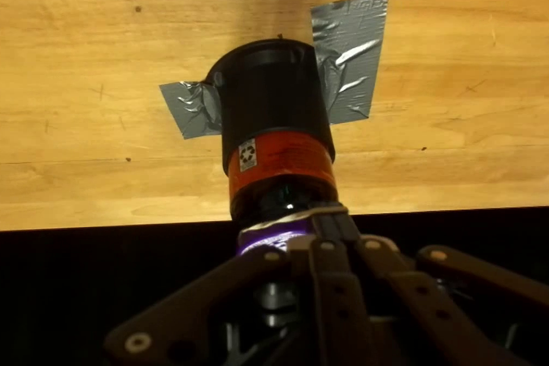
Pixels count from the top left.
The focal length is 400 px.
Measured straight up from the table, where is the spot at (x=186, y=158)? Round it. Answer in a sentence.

The spot at (x=186, y=158) is 0 cm above the table.

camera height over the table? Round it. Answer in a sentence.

The lens's height over the table is 22 cm.

